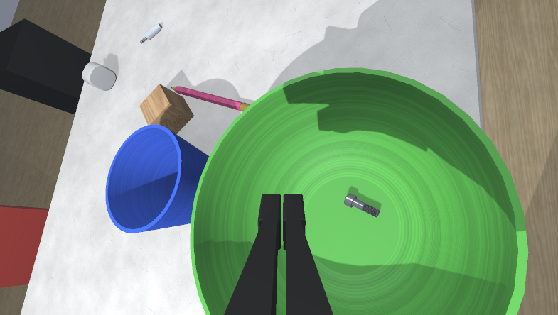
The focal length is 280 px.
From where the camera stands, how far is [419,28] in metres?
0.220

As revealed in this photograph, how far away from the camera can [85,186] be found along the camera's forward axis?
38.5 centimetres

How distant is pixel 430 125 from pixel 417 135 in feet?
0.046

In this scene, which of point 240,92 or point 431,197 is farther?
point 240,92

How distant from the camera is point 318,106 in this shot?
0.193m

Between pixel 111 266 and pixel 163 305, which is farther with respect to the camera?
pixel 111 266

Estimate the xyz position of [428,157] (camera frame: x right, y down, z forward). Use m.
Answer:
(0.091, 0.000, 0.168)

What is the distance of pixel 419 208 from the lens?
18.1 cm

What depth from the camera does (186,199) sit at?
8.20 inches

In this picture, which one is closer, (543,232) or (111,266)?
(111,266)

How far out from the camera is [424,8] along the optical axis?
22.3 centimetres

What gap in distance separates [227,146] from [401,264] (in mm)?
140

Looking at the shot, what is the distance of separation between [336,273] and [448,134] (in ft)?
0.393

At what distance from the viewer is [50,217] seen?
1.336 ft

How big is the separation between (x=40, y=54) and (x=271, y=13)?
2146mm

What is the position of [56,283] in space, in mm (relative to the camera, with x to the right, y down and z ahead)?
(-283, 161, 362)

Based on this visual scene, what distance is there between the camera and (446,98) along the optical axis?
13.2 centimetres

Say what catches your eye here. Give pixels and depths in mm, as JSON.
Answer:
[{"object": "pencil", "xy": [211, 98], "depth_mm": 300}, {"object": "bolt", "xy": [360, 205], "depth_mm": 197}, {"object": "plug", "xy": [151, 32], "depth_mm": 389}, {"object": "cup", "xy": [153, 181], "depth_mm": 265}, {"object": "bowl", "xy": [392, 165], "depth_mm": 193}, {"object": "block", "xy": [166, 109], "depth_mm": 293}]
